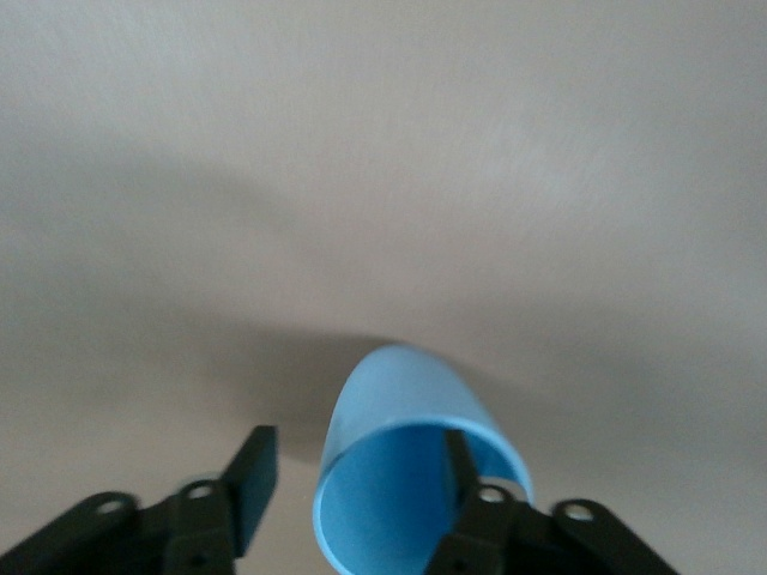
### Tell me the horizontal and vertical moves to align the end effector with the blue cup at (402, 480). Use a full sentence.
Relative to where the gripper currently aims, the blue cup at (402, 480) lies 18 millimetres right and 39 millimetres down.

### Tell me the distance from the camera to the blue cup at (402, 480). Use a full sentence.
The camera is separated from the blue cup at (402, 480) by 235 millimetres.

